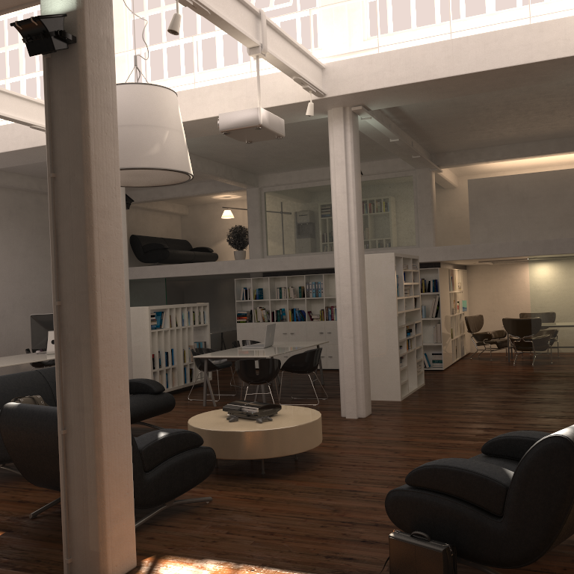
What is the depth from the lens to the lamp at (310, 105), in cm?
964.0
